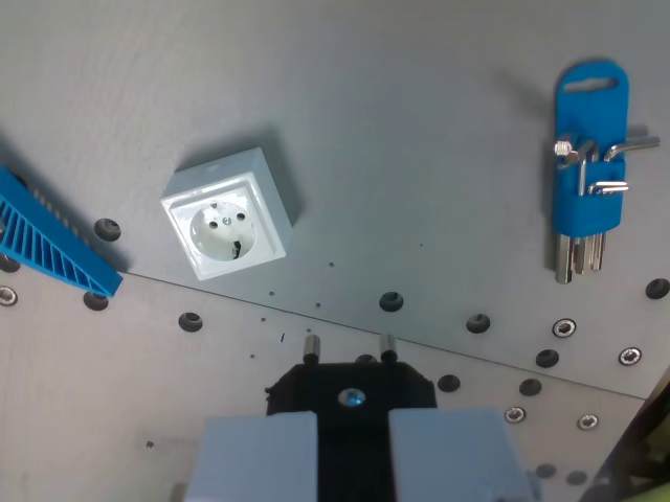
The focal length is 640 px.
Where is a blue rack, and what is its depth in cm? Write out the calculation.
Location: (36, 240)
Endpoints: (25, 264), (62, 224)
Size in pixels = sqrt((62 - 25)^2 + (264 - 224)^2) = 54 px
True size: about 3.4 cm
Distance from the camera = focal length * true size / size in pixels = 640 * 3.4 / 54 = 40.3 cm
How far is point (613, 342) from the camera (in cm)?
48.5
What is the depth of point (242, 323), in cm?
47.8
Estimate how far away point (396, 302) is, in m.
0.471
